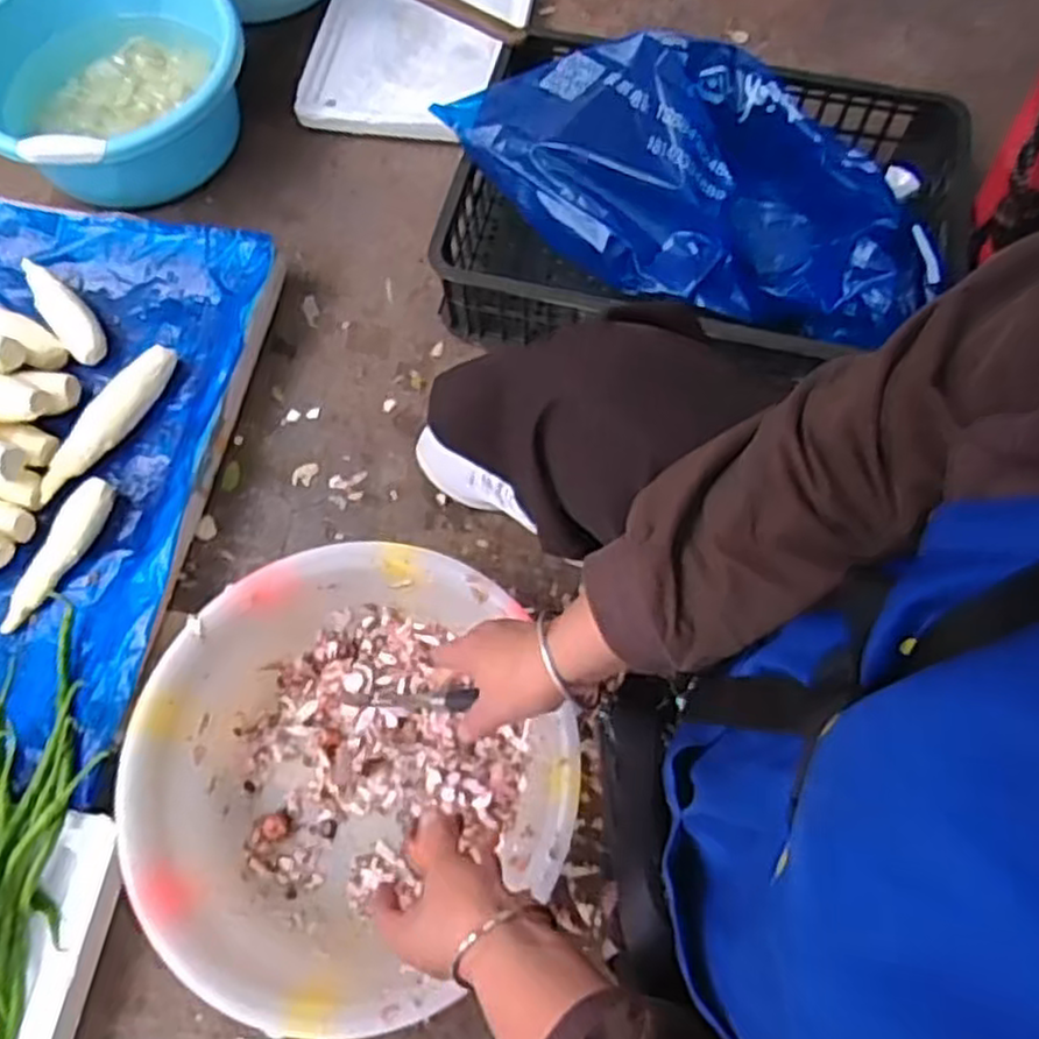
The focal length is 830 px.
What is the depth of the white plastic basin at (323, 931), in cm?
75.4
